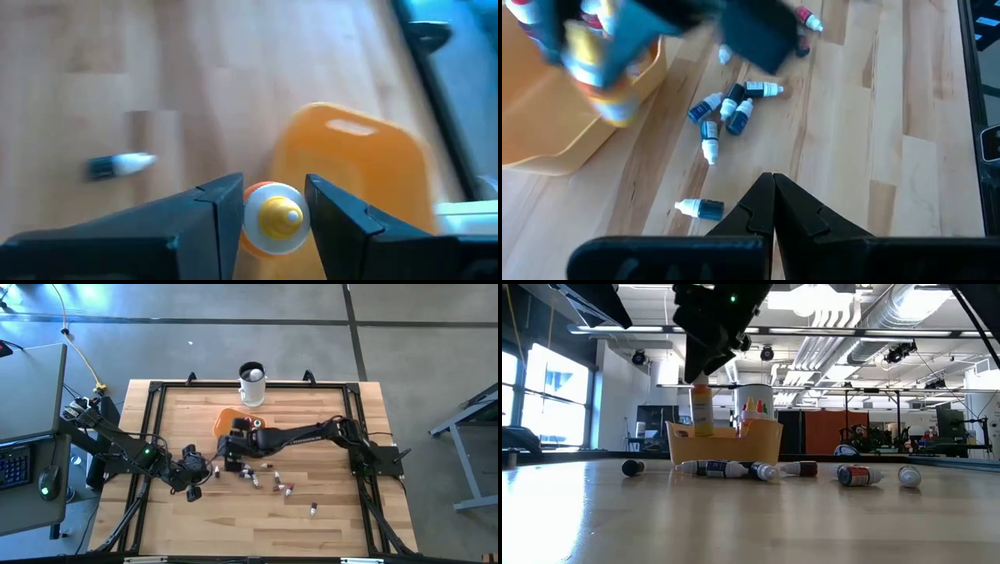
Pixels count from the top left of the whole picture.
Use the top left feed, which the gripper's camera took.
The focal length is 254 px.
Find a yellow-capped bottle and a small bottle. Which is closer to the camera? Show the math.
Yellow-capped bottle: at (271, 219), depth ~ 9.0 cm
Small bottle: at (117, 165), depth ~ 20.3 cm
Compare the depths: 9.0 < 20.3
Closer: yellow-capped bottle
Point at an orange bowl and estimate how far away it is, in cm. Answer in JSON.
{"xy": [351, 168], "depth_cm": 29.2}
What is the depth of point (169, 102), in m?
0.247
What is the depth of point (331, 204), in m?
0.078
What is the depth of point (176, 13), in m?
0.278
